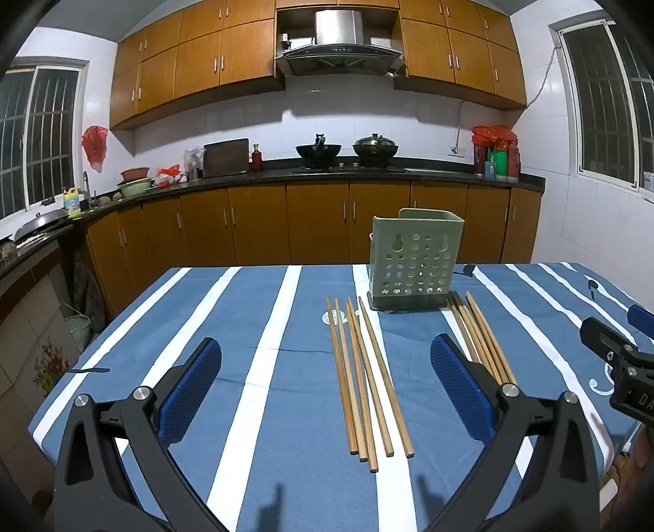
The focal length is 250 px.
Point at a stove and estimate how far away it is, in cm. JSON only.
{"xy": [348, 164], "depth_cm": 162.0}
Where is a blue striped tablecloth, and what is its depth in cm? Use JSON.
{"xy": [254, 327], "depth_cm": 34.0}
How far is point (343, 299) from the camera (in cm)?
41.0
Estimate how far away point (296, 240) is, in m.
1.587
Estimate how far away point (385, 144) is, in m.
1.491
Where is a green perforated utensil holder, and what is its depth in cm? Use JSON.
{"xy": [415, 262], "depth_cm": 34.5}
